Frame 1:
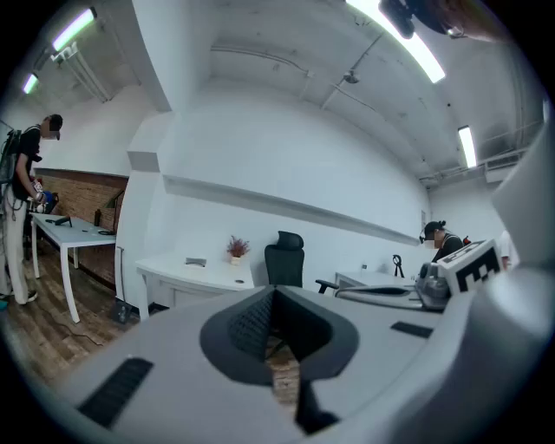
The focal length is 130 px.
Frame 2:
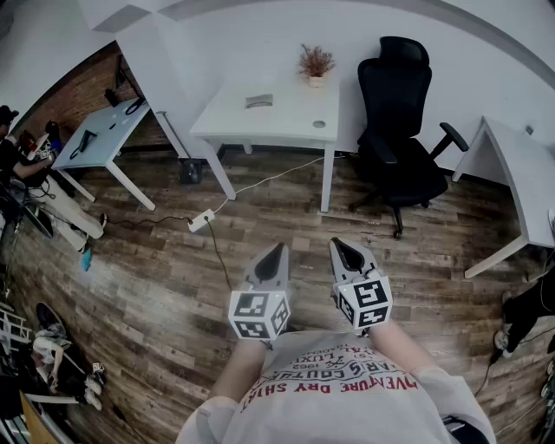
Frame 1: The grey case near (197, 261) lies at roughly 0.87 m from the camera.
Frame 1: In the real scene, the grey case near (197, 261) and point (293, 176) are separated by 1.18 m, point to point.
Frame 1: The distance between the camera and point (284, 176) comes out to 1.31 m.
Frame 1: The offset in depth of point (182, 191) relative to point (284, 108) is -0.20 m.
